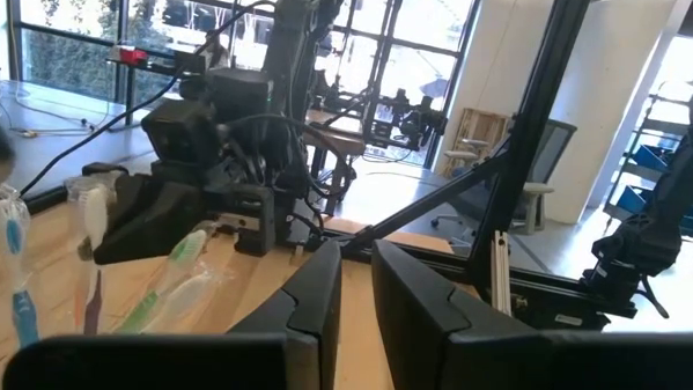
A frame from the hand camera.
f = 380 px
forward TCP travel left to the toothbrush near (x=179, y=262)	128 mm
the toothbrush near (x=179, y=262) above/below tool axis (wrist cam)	down 83 mm
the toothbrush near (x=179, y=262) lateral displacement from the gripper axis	left 111 mm
